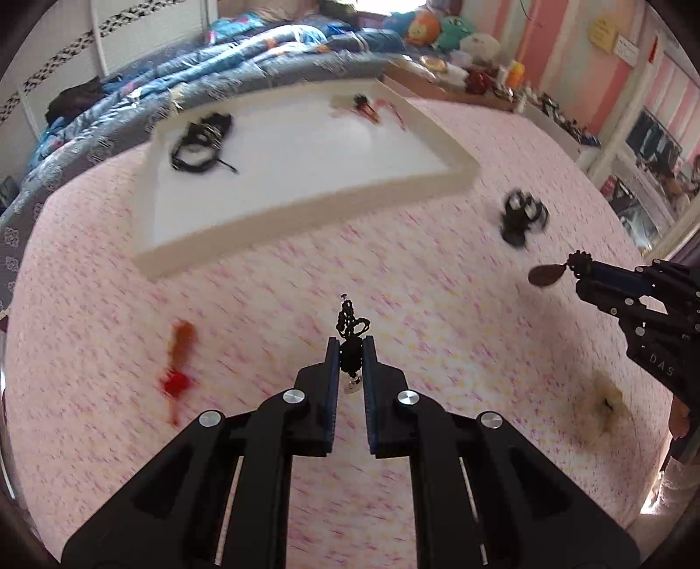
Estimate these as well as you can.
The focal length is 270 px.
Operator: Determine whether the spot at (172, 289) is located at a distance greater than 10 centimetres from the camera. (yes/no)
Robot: yes
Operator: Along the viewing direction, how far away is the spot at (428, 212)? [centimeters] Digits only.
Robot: 24.0
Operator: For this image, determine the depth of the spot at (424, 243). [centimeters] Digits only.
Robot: 22.1
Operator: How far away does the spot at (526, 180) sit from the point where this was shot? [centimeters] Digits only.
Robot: 29.9
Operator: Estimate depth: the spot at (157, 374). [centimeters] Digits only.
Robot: 14.5
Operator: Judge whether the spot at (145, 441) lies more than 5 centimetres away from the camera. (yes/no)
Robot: yes
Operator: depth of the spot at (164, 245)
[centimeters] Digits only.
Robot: 15.7
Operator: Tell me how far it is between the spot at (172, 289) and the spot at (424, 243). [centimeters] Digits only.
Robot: 20.8
